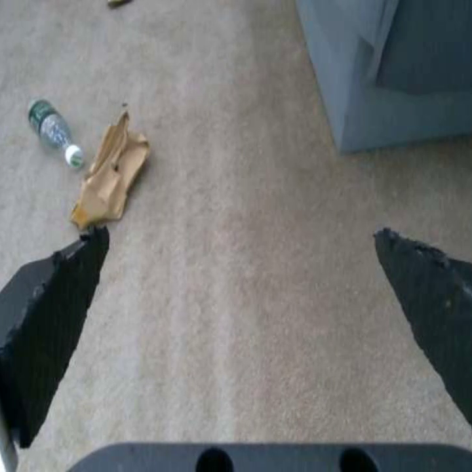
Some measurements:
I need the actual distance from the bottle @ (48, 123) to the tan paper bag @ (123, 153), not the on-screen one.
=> 7.5 in
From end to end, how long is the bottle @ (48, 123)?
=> 6.3 in
